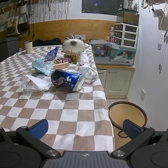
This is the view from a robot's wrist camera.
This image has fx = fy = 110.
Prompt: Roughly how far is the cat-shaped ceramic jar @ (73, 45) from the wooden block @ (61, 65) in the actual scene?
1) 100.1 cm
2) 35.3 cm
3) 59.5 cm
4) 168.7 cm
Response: 2

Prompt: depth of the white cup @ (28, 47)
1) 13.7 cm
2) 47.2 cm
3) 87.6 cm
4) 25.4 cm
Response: 3

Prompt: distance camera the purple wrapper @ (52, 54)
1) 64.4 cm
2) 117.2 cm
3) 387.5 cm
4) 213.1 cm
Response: 1

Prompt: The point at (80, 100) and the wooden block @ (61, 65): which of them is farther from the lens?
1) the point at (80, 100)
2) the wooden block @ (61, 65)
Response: 2

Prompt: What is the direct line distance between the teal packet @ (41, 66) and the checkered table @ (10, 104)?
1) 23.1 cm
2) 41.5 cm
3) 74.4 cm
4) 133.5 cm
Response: 1

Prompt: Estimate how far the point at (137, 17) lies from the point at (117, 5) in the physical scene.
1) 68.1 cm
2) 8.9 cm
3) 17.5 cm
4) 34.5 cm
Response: 1

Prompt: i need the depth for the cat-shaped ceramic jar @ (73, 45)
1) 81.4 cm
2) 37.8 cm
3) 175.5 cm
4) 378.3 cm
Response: 1

